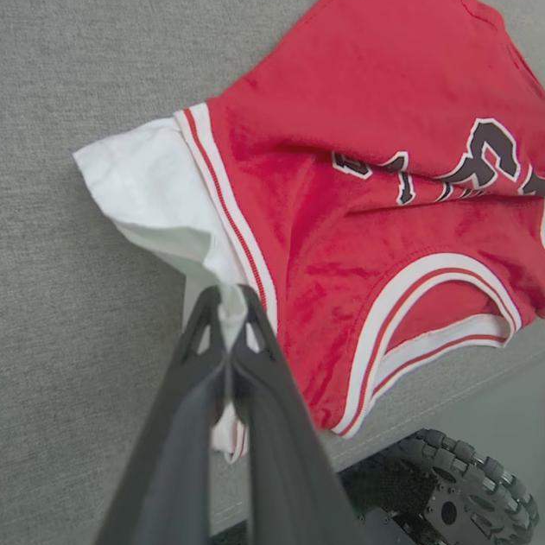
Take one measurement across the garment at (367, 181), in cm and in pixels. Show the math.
Real size ≈ 22.1 cm
Edges: (278, 45), (473, 344)
Size in pixels = sqrt((473 - 278)^2 + (344 - 45)^2) = 357 px
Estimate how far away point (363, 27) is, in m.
0.261
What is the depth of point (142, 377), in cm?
18.0
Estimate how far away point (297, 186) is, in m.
0.210
